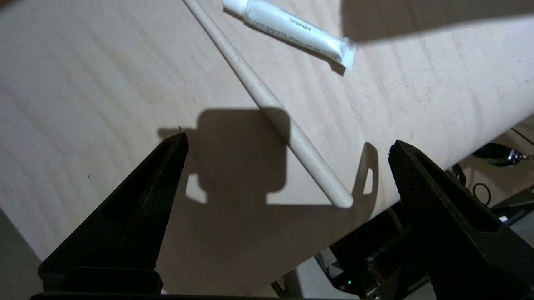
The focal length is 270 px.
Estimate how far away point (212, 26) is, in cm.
13.5
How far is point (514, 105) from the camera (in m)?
0.159
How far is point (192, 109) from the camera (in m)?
0.139
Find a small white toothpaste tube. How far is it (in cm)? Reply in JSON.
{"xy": [262, 15], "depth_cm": 13.4}
